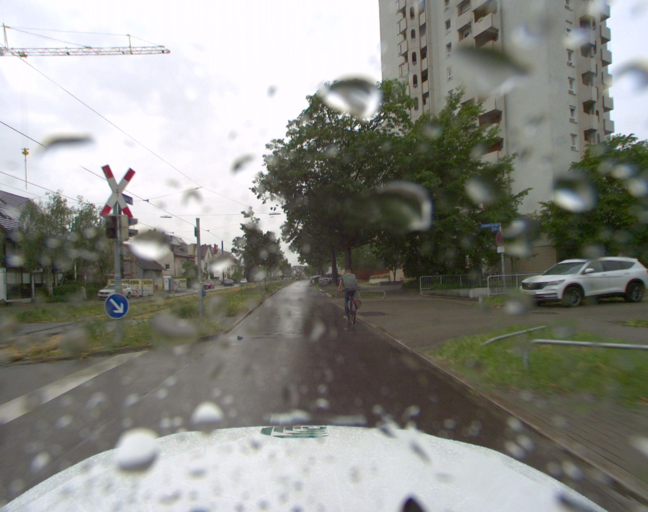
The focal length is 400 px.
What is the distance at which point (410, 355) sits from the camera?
7582 mm

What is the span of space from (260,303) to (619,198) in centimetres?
2798

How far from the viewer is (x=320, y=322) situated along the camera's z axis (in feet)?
40.5

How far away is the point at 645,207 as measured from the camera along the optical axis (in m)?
31.4

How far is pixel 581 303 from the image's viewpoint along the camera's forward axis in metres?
15.1

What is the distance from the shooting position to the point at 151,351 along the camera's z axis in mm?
9196

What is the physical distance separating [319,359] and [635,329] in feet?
23.9

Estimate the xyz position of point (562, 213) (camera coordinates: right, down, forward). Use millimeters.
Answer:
(19762, -3468, 36004)

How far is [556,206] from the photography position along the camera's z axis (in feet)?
117

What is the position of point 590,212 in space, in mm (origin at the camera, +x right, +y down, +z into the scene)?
(20659, -3310, 33917)

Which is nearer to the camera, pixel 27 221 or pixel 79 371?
pixel 79 371

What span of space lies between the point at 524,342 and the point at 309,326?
621 centimetres

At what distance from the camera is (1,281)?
32.3 metres

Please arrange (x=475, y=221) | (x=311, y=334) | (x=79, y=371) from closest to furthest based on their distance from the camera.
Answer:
(x=79, y=371) → (x=311, y=334) → (x=475, y=221)

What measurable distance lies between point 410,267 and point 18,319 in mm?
25817

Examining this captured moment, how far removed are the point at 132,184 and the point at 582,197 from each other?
113ft

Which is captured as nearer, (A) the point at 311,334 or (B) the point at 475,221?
(A) the point at 311,334

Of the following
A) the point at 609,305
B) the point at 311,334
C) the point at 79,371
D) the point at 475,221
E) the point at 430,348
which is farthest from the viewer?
the point at 475,221

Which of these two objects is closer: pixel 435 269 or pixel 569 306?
pixel 569 306

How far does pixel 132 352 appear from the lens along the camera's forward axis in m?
8.11

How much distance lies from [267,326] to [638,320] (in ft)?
31.0

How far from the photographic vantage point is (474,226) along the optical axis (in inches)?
1021

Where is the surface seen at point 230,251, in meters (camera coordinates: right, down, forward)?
(-8.36, -0.37, 35.14)
